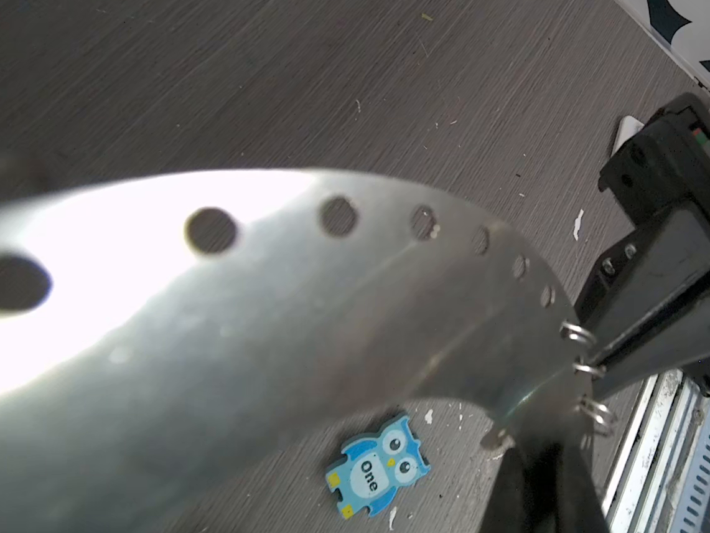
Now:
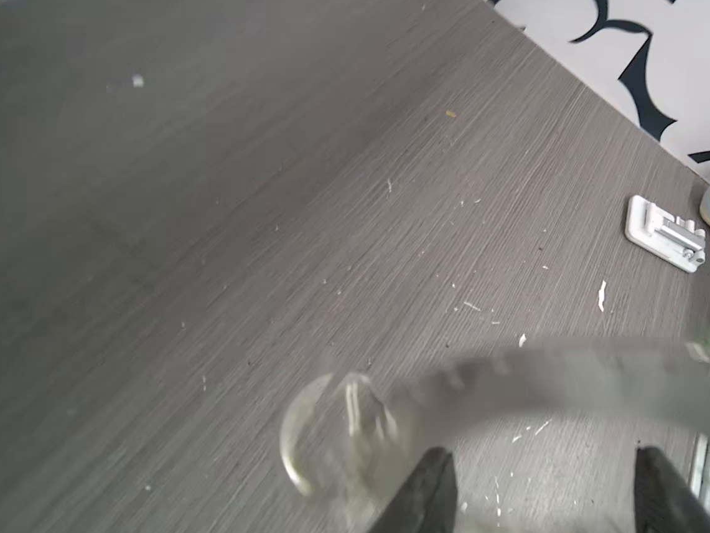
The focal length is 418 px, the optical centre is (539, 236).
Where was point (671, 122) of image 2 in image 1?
[684, 23]
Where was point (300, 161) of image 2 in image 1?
[261, 77]
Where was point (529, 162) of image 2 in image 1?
[513, 75]
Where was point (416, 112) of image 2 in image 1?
[388, 15]
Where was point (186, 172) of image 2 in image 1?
[142, 91]
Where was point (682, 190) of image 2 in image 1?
hidden
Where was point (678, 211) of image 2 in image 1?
hidden
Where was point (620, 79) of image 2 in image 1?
out of view
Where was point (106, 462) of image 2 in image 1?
hidden
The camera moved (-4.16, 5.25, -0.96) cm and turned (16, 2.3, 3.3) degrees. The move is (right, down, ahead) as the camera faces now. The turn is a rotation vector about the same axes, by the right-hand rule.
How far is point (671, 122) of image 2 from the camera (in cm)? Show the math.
In image 1: (684, 23)
Lens distortion: small, but non-square pixels can throw off triangulation
Depth by eye ≈ 68.1 cm
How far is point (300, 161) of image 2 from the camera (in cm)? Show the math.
In image 1: (261, 77)
Lens distortion: small, but non-square pixels can throw off triangulation
Depth by eye ≈ 38.0 cm
